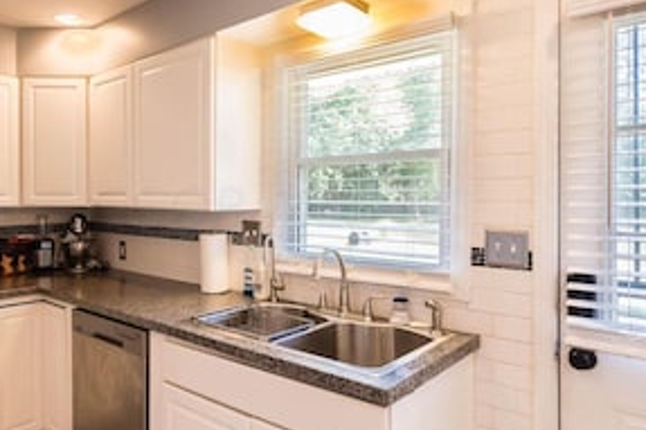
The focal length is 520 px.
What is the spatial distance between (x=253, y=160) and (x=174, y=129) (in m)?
0.41

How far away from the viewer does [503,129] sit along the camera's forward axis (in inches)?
72.4

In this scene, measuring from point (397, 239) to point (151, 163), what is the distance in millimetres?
1258

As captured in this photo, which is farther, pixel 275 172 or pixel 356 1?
pixel 275 172

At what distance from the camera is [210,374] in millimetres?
1738

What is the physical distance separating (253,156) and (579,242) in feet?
4.49

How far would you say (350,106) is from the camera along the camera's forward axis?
2249 mm

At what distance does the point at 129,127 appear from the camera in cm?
258

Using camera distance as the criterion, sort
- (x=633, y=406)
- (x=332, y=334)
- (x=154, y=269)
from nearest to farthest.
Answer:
(x=633, y=406), (x=332, y=334), (x=154, y=269)

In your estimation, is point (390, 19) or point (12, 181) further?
point (12, 181)

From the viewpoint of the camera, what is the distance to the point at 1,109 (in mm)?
2657

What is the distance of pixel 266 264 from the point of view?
7.98 ft

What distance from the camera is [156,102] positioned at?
2.45 m

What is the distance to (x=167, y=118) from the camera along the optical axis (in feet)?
7.87

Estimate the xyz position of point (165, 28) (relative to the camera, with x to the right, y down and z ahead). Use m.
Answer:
(-0.79, -0.91, 2.40)

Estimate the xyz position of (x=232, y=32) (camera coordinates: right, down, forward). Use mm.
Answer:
(-418, -800, 2207)

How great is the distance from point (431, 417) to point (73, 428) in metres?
1.73

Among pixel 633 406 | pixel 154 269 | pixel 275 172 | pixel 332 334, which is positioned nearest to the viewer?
pixel 633 406

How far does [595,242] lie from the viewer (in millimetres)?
1729

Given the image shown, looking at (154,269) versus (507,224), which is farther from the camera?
(154,269)

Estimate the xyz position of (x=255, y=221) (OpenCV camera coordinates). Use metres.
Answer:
(-0.36, 0.03, 2.52)

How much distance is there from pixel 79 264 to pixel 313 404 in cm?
216

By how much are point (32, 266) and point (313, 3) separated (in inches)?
92.7
